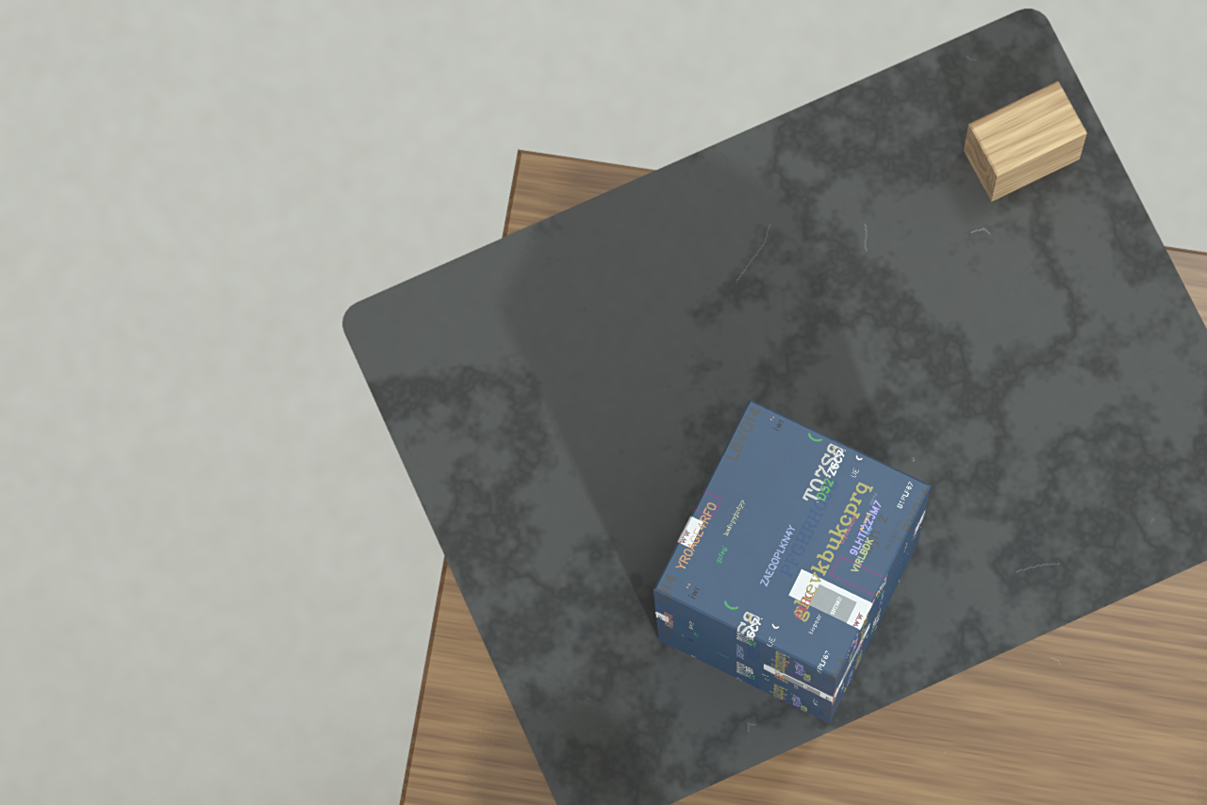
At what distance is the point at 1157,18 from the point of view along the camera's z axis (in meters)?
2.26

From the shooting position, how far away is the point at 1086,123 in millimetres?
1475

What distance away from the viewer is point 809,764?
55.84 inches

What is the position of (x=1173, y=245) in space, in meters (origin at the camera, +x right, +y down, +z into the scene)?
(0.335, -0.092, 2.228)

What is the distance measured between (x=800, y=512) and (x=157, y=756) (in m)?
0.91

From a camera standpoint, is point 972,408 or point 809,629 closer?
point 809,629

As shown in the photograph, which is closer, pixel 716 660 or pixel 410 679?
pixel 716 660

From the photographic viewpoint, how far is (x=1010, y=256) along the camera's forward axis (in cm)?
146.3

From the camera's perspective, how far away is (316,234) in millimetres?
2248

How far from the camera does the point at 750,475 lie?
52.91 inches

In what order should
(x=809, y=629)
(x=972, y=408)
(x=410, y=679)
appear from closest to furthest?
(x=809, y=629)
(x=972, y=408)
(x=410, y=679)

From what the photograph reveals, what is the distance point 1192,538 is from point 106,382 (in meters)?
0.95

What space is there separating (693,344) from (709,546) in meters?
0.14

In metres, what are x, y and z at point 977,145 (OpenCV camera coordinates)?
(0.143, -0.098, 1.445)

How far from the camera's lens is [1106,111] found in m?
2.25

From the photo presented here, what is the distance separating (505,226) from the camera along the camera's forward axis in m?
1.48

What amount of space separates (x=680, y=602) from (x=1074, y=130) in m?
0.25

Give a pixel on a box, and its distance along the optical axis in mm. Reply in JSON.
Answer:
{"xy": [789, 560], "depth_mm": 1336}
